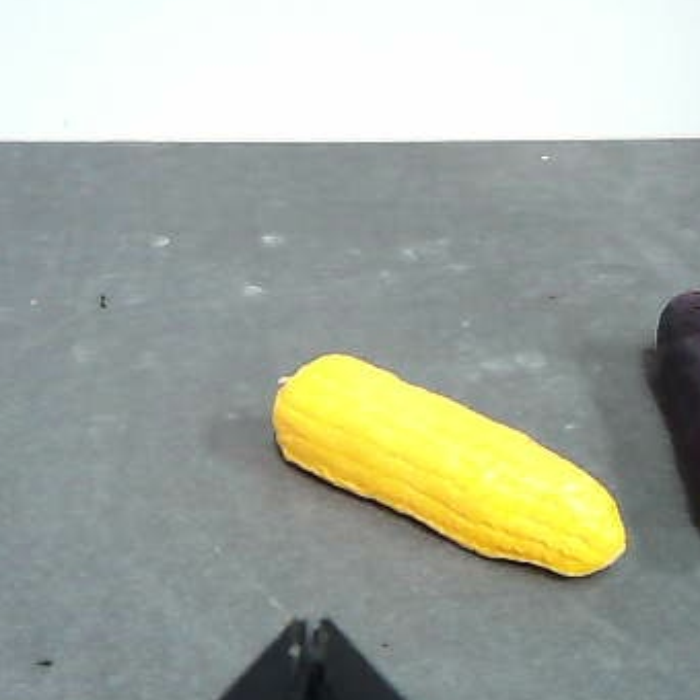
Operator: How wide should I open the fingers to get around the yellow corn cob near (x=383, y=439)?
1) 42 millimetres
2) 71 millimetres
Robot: 1) 42 millimetres
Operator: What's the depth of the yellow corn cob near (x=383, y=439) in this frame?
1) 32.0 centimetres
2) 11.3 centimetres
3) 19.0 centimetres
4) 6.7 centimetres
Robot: 1) 32.0 centimetres
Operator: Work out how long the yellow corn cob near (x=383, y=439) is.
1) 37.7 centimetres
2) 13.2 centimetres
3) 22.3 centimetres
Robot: 2) 13.2 centimetres
